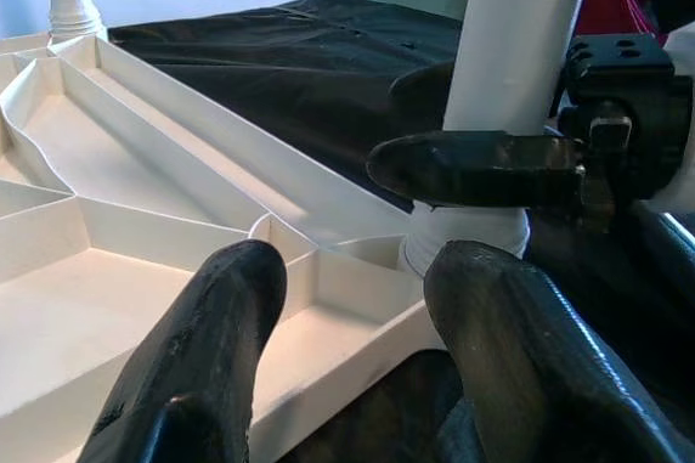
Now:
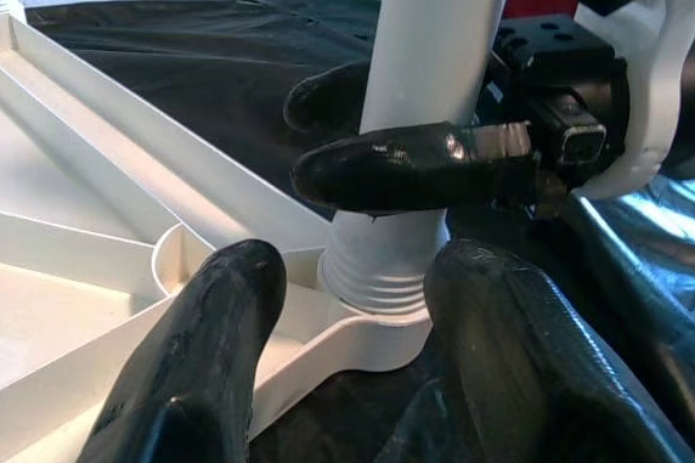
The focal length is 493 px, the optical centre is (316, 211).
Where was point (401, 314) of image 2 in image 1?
hidden
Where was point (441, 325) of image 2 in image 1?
on the gripper
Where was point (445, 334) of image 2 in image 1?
on the gripper
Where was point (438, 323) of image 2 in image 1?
on the gripper
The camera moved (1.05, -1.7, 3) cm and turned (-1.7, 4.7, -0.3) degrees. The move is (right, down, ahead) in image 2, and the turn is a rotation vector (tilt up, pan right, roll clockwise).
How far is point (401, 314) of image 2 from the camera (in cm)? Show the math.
In image 1: hidden, so can't triangulate
Depth by eye ~ 17.5 cm
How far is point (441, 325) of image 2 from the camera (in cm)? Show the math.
In image 1: it moves with the camera, so can't triangulate
Depth by eye ~ 9.5 cm
